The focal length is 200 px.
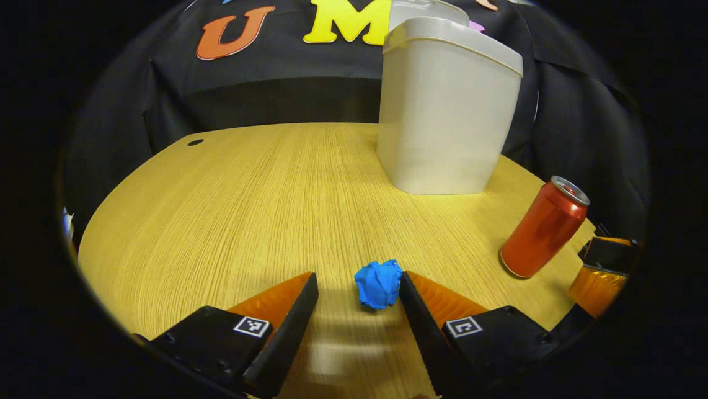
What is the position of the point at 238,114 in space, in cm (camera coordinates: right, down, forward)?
(-37.7, -31.0, 50.9)

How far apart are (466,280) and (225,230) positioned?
0.232 meters

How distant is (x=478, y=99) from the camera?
16.7 cm

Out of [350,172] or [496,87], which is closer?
[496,87]

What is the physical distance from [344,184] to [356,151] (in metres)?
0.135

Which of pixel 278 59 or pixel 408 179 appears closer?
pixel 408 179

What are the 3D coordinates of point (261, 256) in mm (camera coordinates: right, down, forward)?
(-79, 55, 149)

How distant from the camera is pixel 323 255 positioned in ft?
0.520

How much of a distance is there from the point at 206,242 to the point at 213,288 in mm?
57

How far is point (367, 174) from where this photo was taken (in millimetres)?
287

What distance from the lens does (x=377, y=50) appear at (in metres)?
0.449

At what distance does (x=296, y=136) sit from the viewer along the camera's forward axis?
1.401ft

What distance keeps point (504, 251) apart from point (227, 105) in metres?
0.773

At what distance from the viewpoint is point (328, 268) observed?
5.80 inches

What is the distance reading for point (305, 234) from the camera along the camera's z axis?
177mm

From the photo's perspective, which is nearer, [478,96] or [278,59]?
[478,96]

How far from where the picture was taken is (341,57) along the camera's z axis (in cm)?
45.3

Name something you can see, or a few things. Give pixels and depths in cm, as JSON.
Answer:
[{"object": "paper", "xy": [377, 283], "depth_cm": 11.5}, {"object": "bin", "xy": [447, 108], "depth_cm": 17.9}]
